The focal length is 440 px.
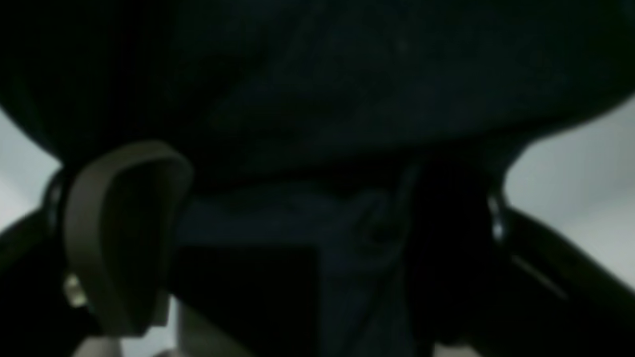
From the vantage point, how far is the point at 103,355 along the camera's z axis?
0.395 feet

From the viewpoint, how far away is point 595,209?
13.6 centimetres

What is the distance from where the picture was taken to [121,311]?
77mm

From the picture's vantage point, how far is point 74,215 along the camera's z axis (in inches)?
2.70

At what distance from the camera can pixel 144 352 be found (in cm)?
12.1

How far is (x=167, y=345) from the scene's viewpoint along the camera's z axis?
12.2 centimetres

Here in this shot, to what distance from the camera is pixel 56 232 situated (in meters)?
0.070
